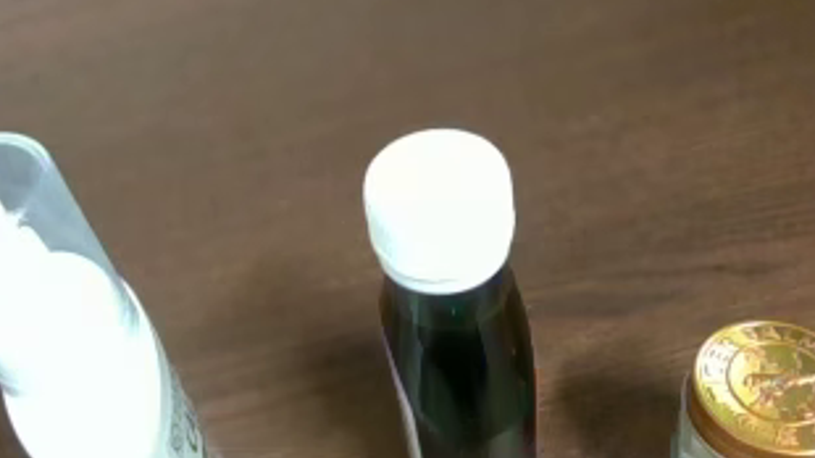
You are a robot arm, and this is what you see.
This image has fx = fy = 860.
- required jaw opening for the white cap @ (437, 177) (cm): 3
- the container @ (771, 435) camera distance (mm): 188
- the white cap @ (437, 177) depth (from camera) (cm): 17
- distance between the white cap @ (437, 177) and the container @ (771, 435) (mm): 95
